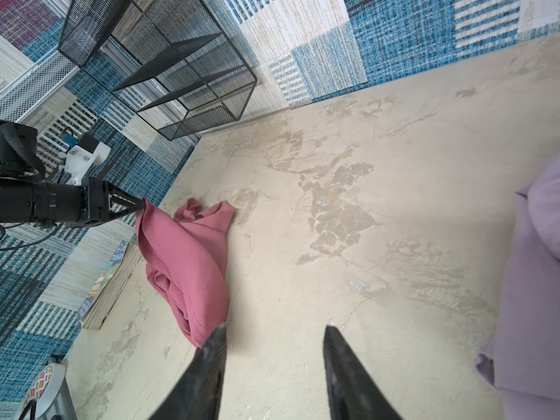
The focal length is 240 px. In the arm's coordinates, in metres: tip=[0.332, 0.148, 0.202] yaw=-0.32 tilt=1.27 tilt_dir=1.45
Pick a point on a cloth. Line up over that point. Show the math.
Cloth: pixel (547, 357)
Going straight down, the gripper lands at: (386, 392)
Gap right in the picture ≈ 0.104 m
Gap up in the picture ≈ 0.003 m
Picture right, in the arm's axes = (cos(yaw), sin(yaw)) = (cos(-0.32), sin(-0.32)) = (0.949, -0.315)
Picture up, in the arm's axes = (-sin(yaw), cos(yaw)) = (0.315, 0.949)
Move = gap right × picture right + gap up × picture up = 0.104 × (0.949, -0.315) + 0.003 × (0.315, 0.949) = (0.100, -0.030) m
Goal = tip + move = (0.332, 0.148) + (0.100, -0.030) = (0.432, 0.118) m
Length of the move = √(0.100² + (-0.030)²) = 0.104 m
Lined up already (within 0.02 m)? 0.104 ≥ 0.02, so no
